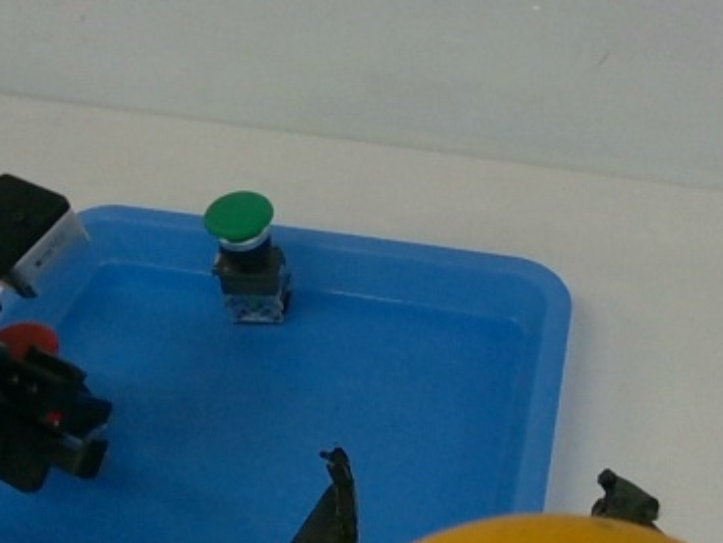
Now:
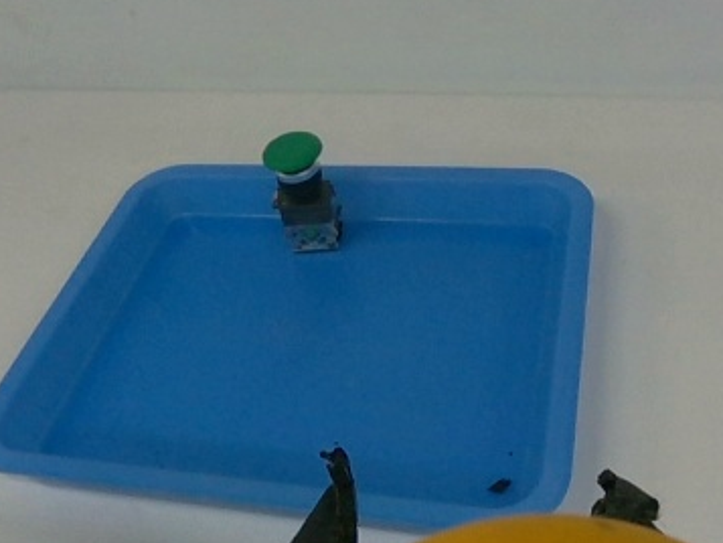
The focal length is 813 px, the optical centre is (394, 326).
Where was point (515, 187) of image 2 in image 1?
[486, 275]
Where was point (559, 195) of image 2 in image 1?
[535, 289]
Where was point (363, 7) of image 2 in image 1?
[338, 43]
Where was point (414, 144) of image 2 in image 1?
[379, 204]
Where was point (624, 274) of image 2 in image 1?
[598, 388]
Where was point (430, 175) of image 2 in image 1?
[393, 250]
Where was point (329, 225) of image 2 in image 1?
[274, 298]
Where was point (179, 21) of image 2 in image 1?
[134, 33]
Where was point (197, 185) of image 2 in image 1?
[132, 231]
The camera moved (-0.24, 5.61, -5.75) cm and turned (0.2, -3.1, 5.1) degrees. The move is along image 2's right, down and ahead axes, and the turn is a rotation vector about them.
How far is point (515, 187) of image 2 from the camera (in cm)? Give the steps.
In image 1: (486, 275)
Lens distortion: small
Corrected for the turn = (486, 275) rotated by (-0.2, 3.1, -5.1) degrees = (526, 267)
Shift in y = 267 - 187 = 80 px
Pixels from centre = 267 - 326 = -59 px
Depth = (focal length · move down - pixels from centre · move ahead) / shift = (813 · 5.61 - (-59) · (-5.75)) / 80 = (4560.93 - 339.25) / 80 = 4221.68 / 80 = 52.8 cm
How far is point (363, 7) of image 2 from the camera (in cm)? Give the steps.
In image 1: (338, 43)
Lens distortion: small
Corrected for the turn = (338, 43) rotated by (-0.2, 3.1, -5.1) degrees = (357, 51)
Shift in y = 51 - 7 = 44 px
Pixels from centre = 51 - 326 = -275 px
Depth = (focal length · move down - pixels from centre · move ahead) / shift = (813 · 5.61 - (-275) · (-5.75)) / 44 = (4560.93 - 1581.25) / 44 = 2979.68 / 44 = 67.7 cm
